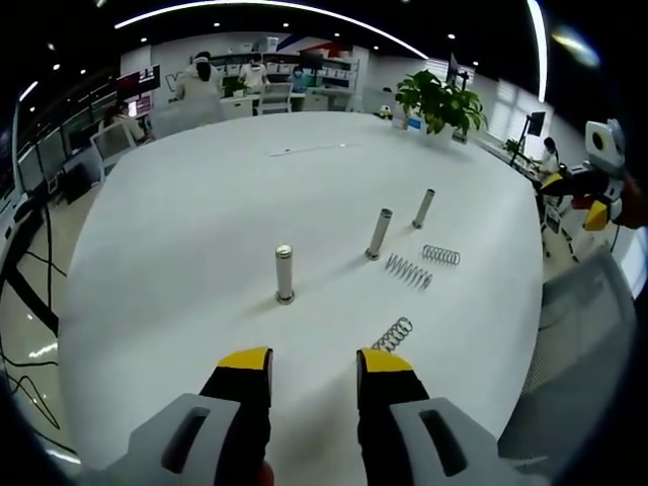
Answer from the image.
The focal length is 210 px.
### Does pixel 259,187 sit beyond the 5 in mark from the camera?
yep

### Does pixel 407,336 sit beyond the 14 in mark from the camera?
nope

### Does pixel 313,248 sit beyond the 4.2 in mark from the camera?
yep

